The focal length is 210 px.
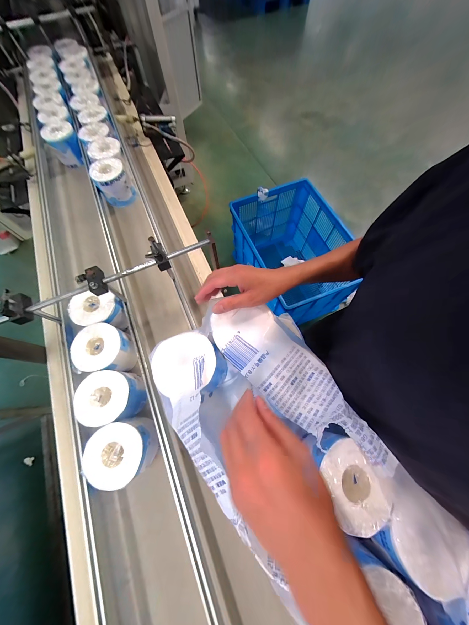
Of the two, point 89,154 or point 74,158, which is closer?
point 89,154

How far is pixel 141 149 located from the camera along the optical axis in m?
0.894

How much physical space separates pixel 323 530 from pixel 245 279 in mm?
290

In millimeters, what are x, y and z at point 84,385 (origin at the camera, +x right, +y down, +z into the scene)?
(-322, 157, 452)

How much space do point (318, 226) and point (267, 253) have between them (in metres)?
0.517

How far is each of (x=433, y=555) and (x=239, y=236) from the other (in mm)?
1514

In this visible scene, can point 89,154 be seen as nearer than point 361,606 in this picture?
No

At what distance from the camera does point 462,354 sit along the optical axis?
0.574ft

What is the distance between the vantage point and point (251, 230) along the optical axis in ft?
6.128

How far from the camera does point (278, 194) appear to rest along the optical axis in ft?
5.383

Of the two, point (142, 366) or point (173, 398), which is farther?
point (142, 366)

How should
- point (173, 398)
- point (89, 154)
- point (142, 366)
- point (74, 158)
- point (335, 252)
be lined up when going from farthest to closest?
point (74, 158), point (89, 154), point (142, 366), point (335, 252), point (173, 398)

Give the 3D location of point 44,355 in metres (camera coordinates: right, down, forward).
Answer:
(-0.527, 0.118, 0.582)

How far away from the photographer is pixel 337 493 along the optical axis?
0.964 feet

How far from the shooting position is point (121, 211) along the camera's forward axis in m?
0.785

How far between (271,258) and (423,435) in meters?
1.962

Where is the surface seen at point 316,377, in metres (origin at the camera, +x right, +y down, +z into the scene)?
(0.133, 0.106, 0.341)

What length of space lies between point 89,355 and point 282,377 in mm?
429

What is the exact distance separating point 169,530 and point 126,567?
4.36 inches

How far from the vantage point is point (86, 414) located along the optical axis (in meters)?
0.431

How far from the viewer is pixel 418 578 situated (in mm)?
266

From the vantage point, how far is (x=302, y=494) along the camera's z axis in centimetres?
17.8

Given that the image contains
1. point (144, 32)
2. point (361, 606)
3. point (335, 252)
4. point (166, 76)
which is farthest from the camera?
point (144, 32)
